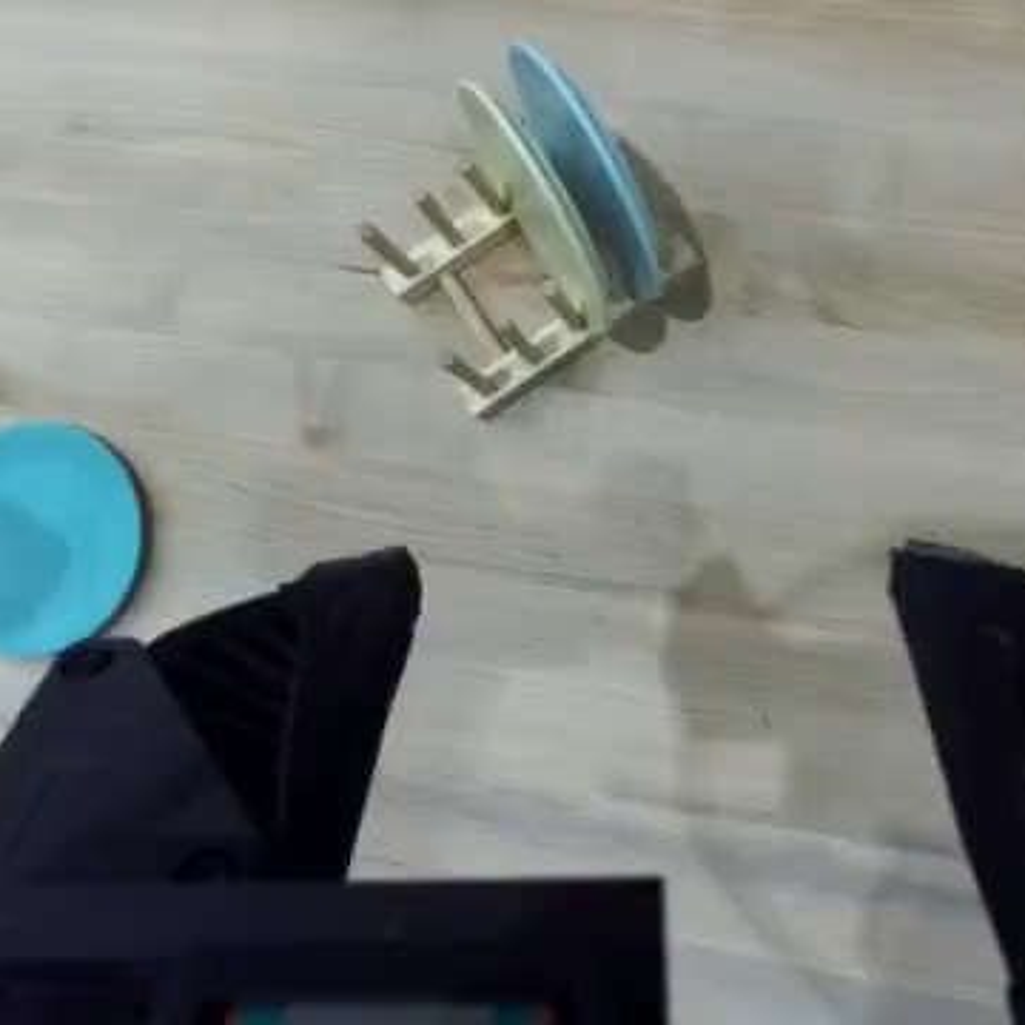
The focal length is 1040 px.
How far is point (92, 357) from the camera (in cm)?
52.1
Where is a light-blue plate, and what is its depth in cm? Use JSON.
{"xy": [38, 528], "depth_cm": 51.3}
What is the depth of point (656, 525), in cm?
47.6
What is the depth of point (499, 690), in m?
0.479
